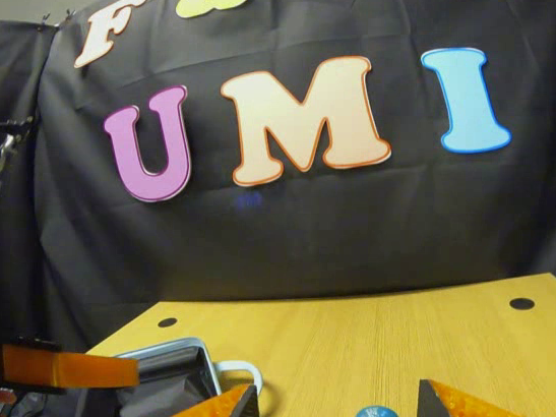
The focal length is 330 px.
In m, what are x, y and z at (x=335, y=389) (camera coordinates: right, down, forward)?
(0.077, 0.301, 0.409)

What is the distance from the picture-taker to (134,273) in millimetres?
912

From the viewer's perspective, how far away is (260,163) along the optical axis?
0.744m

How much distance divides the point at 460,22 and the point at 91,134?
107.7 centimetres

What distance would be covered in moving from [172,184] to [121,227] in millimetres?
248

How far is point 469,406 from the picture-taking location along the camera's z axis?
8.9 centimetres

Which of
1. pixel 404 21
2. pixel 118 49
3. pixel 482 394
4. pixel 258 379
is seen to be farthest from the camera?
pixel 118 49

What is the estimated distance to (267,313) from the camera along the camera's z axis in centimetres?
73.4

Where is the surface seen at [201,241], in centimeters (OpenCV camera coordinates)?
(-19.8, 9.1, 82.3)

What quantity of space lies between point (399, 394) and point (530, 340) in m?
0.249

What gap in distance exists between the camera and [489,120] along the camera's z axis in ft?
1.939

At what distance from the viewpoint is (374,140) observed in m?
0.671

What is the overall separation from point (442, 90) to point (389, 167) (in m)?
0.242

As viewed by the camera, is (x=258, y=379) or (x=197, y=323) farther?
(x=197, y=323)

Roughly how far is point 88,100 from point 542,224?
4.398ft

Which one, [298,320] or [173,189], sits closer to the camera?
[298,320]

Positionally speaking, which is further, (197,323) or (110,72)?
(110,72)

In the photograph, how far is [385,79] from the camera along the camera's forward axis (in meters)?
0.655

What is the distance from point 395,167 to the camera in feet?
2.174

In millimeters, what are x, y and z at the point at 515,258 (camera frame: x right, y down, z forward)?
(549, 119, 604)

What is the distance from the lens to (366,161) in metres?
0.681

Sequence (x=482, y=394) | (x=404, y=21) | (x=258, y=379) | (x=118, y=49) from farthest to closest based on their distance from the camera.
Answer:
(x=118, y=49)
(x=404, y=21)
(x=258, y=379)
(x=482, y=394)

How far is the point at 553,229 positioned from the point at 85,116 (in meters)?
1.368
